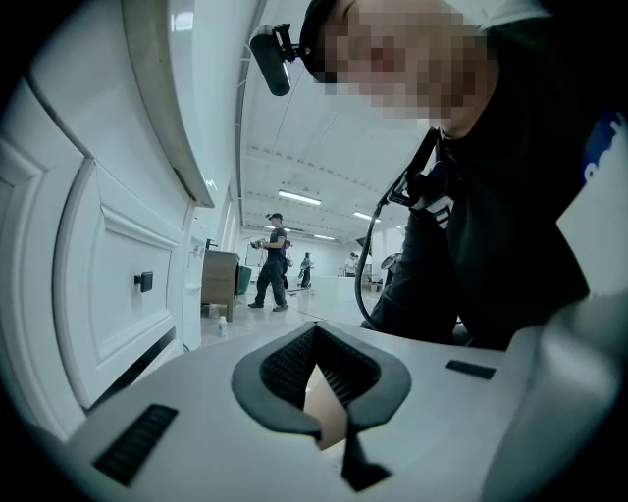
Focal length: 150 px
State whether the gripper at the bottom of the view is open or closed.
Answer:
Partly open
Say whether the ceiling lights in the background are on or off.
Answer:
They are on
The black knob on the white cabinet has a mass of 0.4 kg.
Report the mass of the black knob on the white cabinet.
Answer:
The black knob has a mass of 0.4 kg.
Is the spot at (329, 163) at a shallower depth than the spot at (379, 183)? Answer in JSON.
Answer:
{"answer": true}
Please tell me the depth of the brown desk at pixel (221, 280) as seen from the camera. [metres] No need to be exact. Answer in JSON.
Answer:
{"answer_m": 1.3}
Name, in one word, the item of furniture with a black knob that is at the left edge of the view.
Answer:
Cabinet
